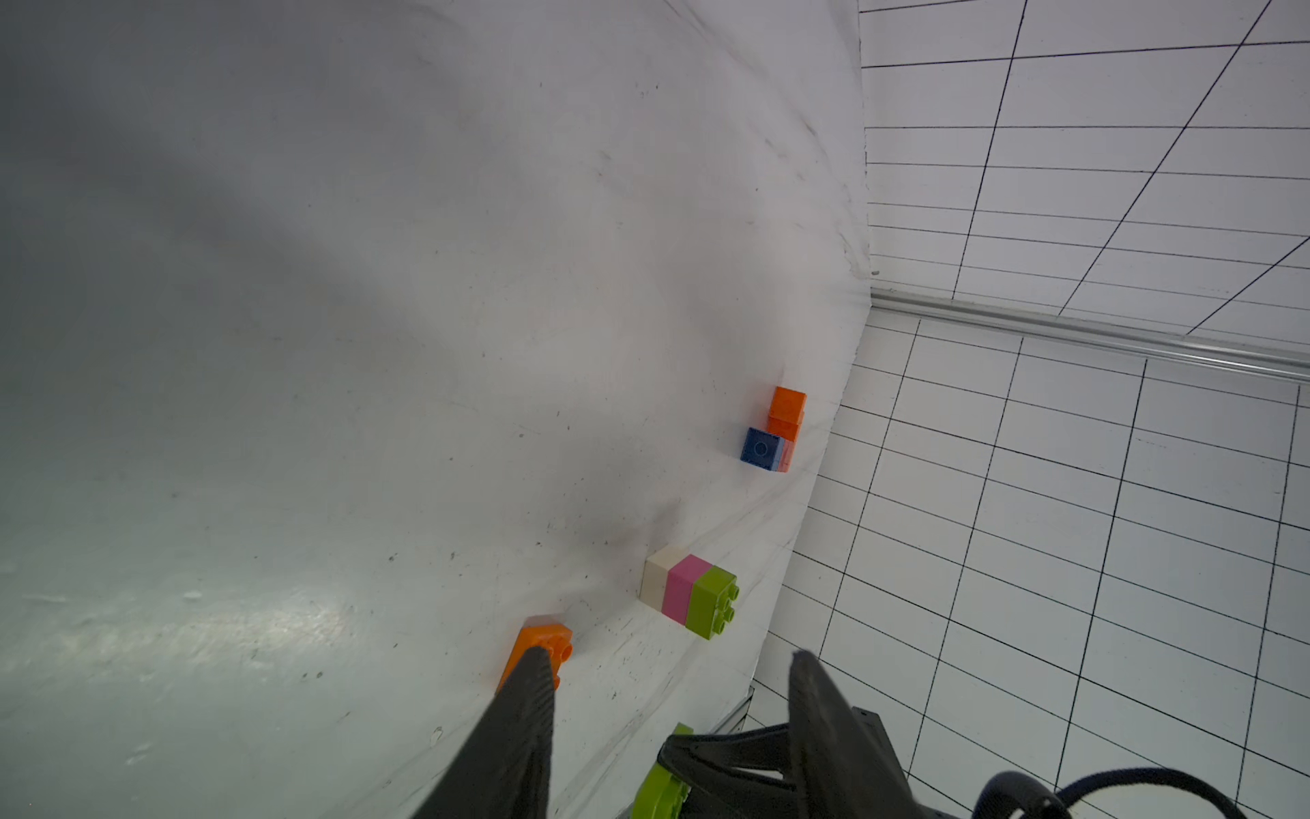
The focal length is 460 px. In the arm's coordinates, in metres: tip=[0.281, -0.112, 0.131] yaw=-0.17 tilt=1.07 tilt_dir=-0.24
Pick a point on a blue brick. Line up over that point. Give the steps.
Blue brick: at (761, 450)
Going straight down, the gripper lands at: (358, 490)
Error right in the image ≈ 0.314 m
Error up in the image ≈ -0.168 m, after correcting for the viewing angle (in raw pixels, the point is above the landing spot)
Image right, in the arm's axes = (cos(yaw), sin(yaw)) = (cos(-0.17), sin(-0.17)) = (0.986, -0.169)
Image up, in the arm's axes = (-sin(yaw), cos(yaw)) = (0.169, 0.986)
Move = error right × image right + error up × image up = 0.314 × (0.986, -0.169) + (-0.168) × (0.169, 0.986) = (0.281, -0.219) m
Target = tip + move = (0.281, -0.112) + (0.281, -0.219) = (0.562, -0.331) m
Distance to move = √(0.281² + (-0.219)²) = 0.356 m
Lined up before the move (within 0.02 m)? 0.356 ≥ 0.02, so no
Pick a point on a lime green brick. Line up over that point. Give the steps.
Lime green brick: at (711, 612)
Going straight down, the gripper lands at: (358, 490)
Error right in the image ≈ 0.136 m
Error up in the image ≈ -0.171 m
Image right, in the arm's axes = (cos(yaw), sin(yaw)) = (cos(-0.17), sin(-0.17)) = (0.986, -0.169)
Image up, in the arm's axes = (-sin(yaw), cos(yaw)) = (0.169, 0.986)
Move = error right × image right + error up × image up = 0.136 × (0.986, -0.169) + (-0.171) × (0.169, 0.986) = (0.105, -0.192) m
Target = tip + move = (0.281, -0.112) + (0.105, -0.192) = (0.386, -0.304) m
Distance to move = √(0.105² + (-0.192)²) = 0.219 m
Lined up before the move (within 0.02 m)? 0.219 ≥ 0.02, so no
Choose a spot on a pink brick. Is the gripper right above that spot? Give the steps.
Pink brick: at (693, 567)
Going straight down, the gripper lands at: (358, 490)
Error right in the image ≈ 0.161 m
Error up in the image ≈ -0.169 m
Image right, in the arm's axes = (cos(yaw), sin(yaw)) = (cos(-0.17), sin(-0.17)) = (0.986, -0.169)
Image up, in the arm's axes = (-sin(yaw), cos(yaw)) = (0.169, 0.986)
Move = error right × image right + error up × image up = 0.161 × (0.986, -0.169) + (-0.169) × (0.169, 0.986) = (0.130, -0.194) m
Target = tip + move = (0.281, -0.112) + (0.130, -0.194) = (0.411, -0.306) m
Distance to move = √(0.130² + (-0.194)²) = 0.234 m
Lined up (within 0.02 m)? 0.234 ≥ 0.02, so no
